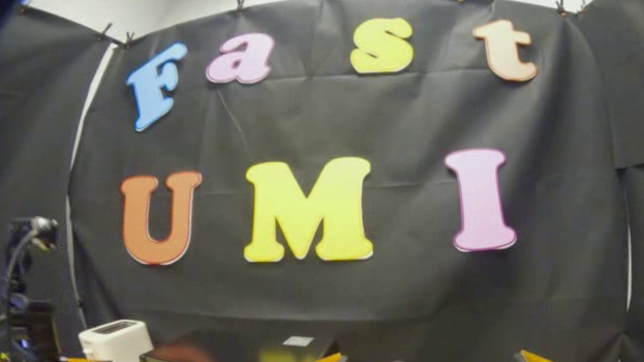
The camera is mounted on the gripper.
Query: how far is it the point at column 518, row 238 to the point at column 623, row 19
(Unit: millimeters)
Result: 887 mm.
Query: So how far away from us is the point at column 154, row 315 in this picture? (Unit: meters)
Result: 0.887 m.
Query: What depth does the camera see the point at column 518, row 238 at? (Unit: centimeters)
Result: 74.2 cm.
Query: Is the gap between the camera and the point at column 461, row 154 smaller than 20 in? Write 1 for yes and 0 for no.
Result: 0
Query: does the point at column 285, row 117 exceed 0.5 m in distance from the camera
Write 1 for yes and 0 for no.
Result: 1
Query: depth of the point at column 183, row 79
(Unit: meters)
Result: 1.089 m.
